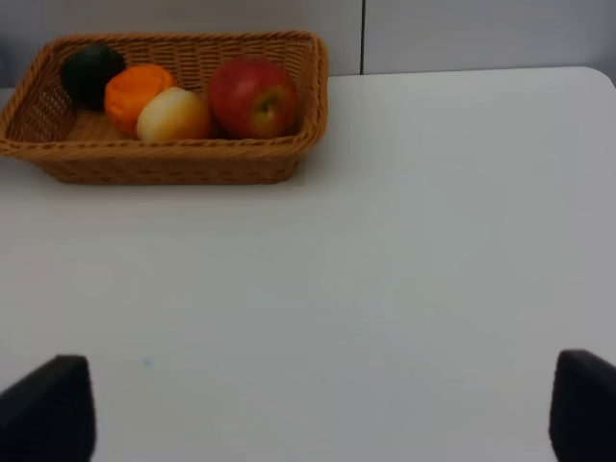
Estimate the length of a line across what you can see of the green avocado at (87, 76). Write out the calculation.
Physical span ≈ 6.9 cm
Opposite edges: (73, 102), (105, 45)
Apparent span = √((105 - 73)² + (102 - 45)²) = 65 px
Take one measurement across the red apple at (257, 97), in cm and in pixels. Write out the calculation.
Physical span ≈ 8.3 cm
Opposite edges: (209, 97), (297, 97)
Apparent span = 297 - 209 = 88 px
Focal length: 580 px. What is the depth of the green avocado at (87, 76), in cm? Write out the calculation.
Depth = focal length · physical span / apparent span = 580 · 6.9 / 65 = 61.6 cm
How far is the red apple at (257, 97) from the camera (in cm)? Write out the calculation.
Depth = focal length · physical span / apparent span = 580 · 8.3 / 88 = 54.7 cm
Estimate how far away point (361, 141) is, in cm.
60.3
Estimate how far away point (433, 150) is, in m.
0.589
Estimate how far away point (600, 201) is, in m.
0.530
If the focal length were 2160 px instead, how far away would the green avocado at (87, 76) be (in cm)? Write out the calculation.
Depth = focal length · physical span / apparent span = 2160 · 6.9 / 65 = 229.3 cm
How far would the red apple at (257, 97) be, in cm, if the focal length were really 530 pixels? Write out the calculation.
Depth = focal length · physical span / apparent span = 530 · 8.3 / 88 = 50.0 cm
